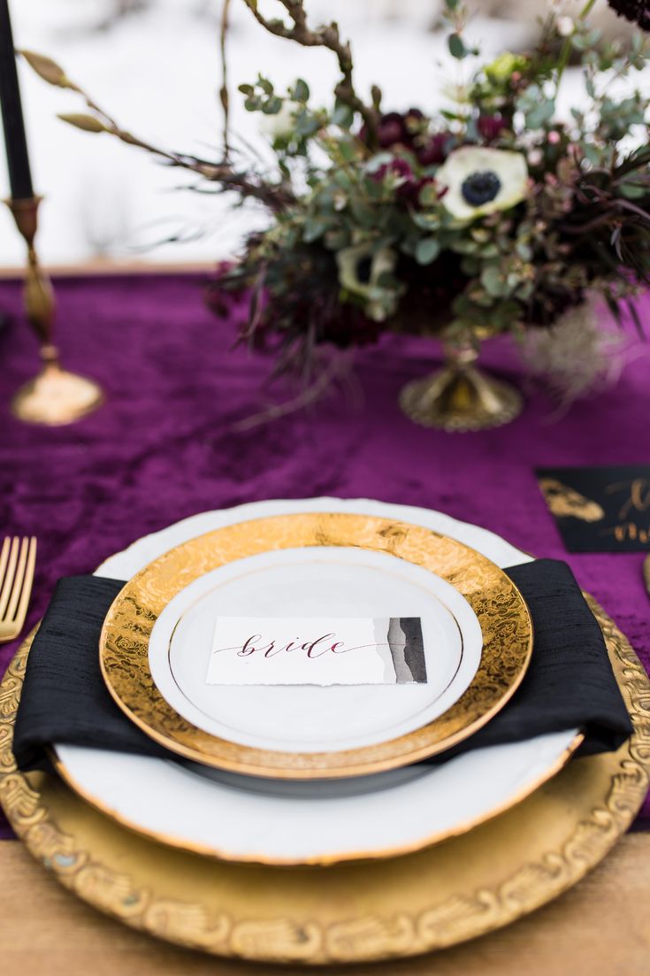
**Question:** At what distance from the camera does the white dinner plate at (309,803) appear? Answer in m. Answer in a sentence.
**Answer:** The white dinner plate at (309,803) has a depth from the camera of 0.584 m.

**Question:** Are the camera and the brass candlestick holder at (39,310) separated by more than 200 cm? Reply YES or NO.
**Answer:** NO

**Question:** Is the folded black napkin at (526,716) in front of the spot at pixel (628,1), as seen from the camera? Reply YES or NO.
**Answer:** YES

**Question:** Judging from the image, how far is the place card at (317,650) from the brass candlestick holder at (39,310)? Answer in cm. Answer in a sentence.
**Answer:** In the real scene, the place card at (317,650) and the brass candlestick holder at (39,310) are separated by 49.0 cm, point to point.

